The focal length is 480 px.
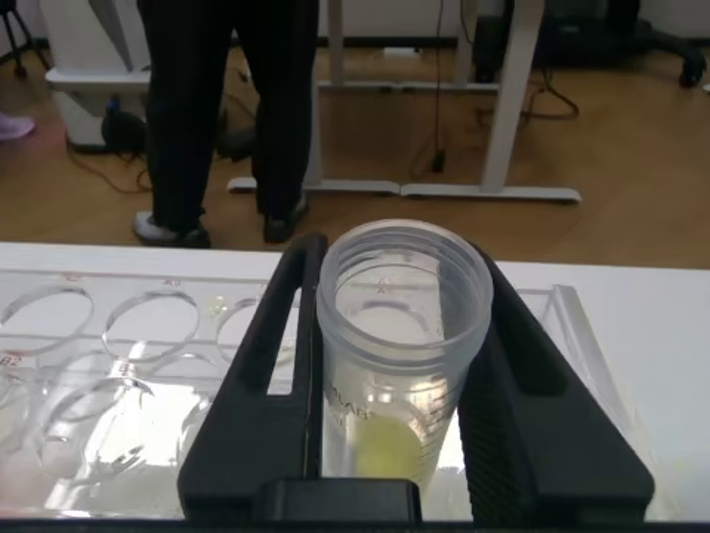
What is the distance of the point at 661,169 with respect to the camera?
1.783 metres

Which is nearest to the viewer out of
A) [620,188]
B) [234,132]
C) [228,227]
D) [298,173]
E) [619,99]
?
[298,173]

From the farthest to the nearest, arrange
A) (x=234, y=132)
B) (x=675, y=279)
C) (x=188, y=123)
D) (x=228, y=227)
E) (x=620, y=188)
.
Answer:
(x=234, y=132) > (x=620, y=188) > (x=228, y=227) > (x=188, y=123) > (x=675, y=279)

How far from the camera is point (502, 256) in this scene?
4.588 ft

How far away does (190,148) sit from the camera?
1.180 m

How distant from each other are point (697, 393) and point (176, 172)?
1.205 meters

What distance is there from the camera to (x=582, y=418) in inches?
3.12

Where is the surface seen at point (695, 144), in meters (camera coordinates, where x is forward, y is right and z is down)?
(1.931, 1.365, -0.488)

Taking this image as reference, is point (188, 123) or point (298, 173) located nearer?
point (188, 123)

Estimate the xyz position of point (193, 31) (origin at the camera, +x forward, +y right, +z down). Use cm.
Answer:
(100.8, -34.2, -49.5)

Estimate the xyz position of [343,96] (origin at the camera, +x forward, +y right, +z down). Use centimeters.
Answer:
(230.3, -5.3, -80.9)

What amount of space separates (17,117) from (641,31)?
3037mm

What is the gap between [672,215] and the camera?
156.3 centimetres

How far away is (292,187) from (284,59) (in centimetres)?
34.5

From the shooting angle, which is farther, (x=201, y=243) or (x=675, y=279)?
(x=201, y=243)

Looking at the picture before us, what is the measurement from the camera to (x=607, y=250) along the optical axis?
142.6cm

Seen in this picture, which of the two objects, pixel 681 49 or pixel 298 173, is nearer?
pixel 298 173

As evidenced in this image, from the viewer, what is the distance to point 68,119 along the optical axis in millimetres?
1822

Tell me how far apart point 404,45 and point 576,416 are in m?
3.217

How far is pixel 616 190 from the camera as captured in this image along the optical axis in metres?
1.673

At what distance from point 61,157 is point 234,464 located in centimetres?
219.0

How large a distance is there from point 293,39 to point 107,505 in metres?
1.122

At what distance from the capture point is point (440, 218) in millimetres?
1552
